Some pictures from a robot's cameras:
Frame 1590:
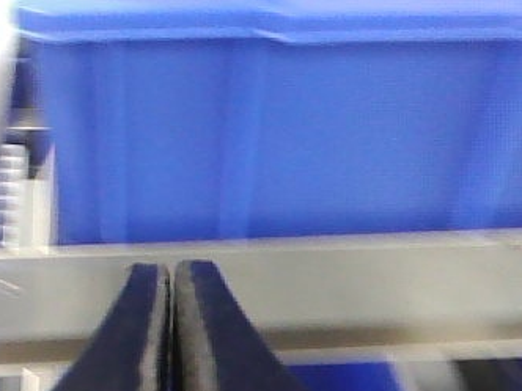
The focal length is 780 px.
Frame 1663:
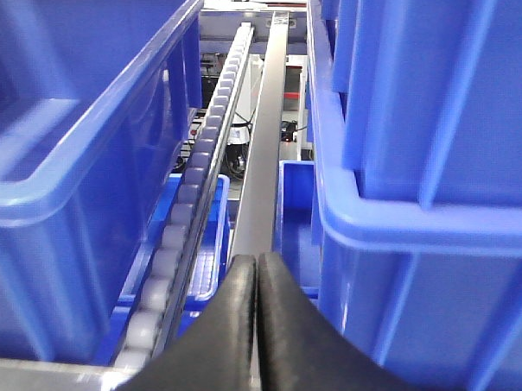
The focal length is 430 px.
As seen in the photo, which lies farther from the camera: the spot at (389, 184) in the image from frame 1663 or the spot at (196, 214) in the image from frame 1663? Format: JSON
{"result": "spot at (196, 214) in the image from frame 1663"}
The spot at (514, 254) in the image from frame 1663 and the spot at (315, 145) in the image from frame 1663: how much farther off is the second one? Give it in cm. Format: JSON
{"result_cm": 6.4}
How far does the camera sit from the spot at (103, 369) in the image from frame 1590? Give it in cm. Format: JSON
{"result_cm": 8.4}
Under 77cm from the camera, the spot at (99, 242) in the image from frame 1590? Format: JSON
{"result": true}
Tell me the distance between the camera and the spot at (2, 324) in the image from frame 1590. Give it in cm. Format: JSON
{"result_cm": 44.6}
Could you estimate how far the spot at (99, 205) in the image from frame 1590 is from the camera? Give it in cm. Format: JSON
{"result_cm": 43.4}
